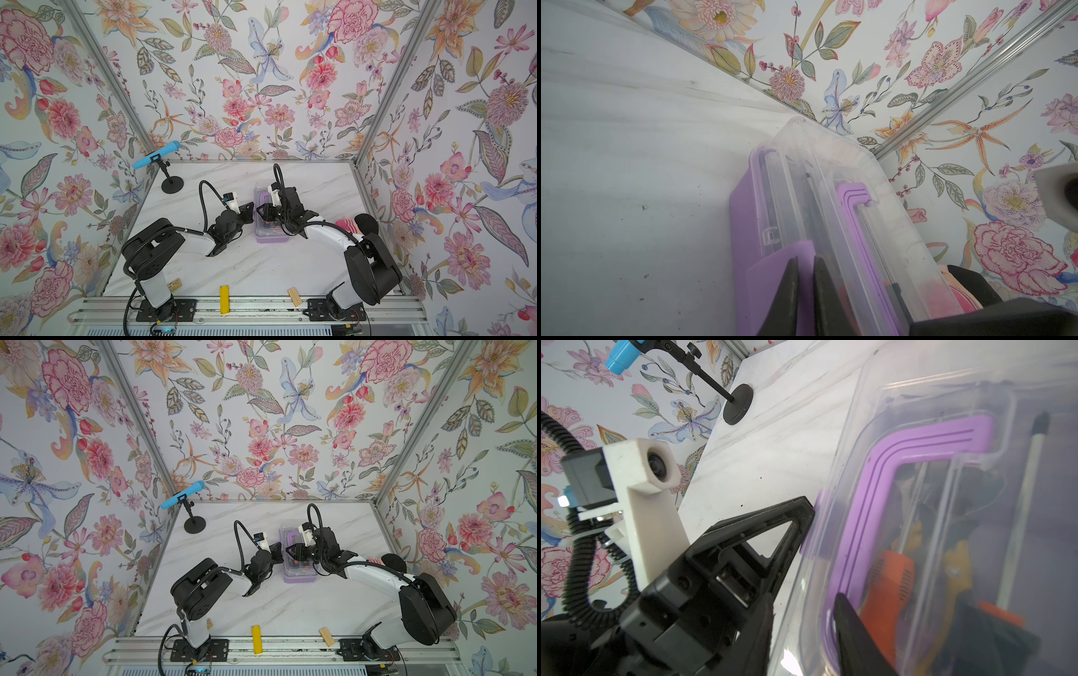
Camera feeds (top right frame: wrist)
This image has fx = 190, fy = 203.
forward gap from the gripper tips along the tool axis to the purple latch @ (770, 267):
0.015 metres.
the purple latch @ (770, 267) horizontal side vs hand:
Left.
